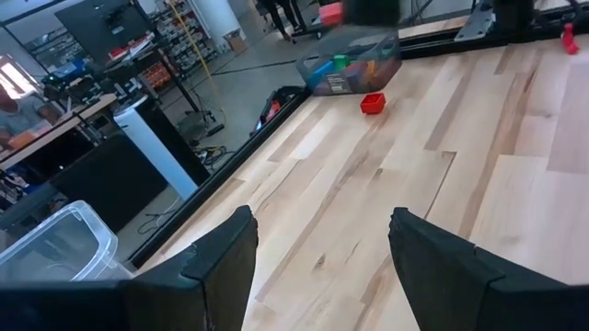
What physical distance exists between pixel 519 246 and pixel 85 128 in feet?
10.028

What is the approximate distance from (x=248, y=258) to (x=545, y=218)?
0.954ft

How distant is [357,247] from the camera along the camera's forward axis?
32.1 cm

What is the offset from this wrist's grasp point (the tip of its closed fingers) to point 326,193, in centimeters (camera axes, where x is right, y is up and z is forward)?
(3.0, -1.5, 30.0)

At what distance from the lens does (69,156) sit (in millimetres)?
2532

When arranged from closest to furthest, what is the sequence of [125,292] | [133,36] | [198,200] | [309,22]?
[125,292] < [198,200] < [133,36] < [309,22]

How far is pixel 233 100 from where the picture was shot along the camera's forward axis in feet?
12.133

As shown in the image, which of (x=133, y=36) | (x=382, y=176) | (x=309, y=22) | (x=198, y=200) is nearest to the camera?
(x=382, y=176)

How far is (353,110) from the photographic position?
54.9 centimetres

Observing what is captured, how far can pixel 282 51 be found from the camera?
4494mm

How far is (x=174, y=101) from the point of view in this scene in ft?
13.484

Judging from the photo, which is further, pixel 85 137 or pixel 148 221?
pixel 85 137

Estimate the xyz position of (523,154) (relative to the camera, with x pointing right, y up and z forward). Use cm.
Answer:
(24.6, 1.5, 32.1)

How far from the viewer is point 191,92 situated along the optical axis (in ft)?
11.840

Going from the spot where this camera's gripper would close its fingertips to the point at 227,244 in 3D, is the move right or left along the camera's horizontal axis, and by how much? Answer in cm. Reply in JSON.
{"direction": "left", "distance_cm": 2.8}

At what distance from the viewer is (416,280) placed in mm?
84

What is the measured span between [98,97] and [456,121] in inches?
120.43

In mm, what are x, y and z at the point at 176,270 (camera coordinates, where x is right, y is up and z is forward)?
(-25, -21, 62)

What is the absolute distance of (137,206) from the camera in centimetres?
255.4

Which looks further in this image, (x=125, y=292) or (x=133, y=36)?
(x=133, y=36)

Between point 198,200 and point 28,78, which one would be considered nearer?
point 198,200

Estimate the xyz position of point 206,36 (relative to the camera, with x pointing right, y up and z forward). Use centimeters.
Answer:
(-160.1, 233.5, 524.3)

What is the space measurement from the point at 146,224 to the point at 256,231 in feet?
8.342

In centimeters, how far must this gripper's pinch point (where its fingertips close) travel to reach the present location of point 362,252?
22.5

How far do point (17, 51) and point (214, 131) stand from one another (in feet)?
7.286

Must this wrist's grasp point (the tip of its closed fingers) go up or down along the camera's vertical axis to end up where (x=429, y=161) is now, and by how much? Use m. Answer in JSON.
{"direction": "up", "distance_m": 0.028}

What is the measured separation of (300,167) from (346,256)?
0.195 m
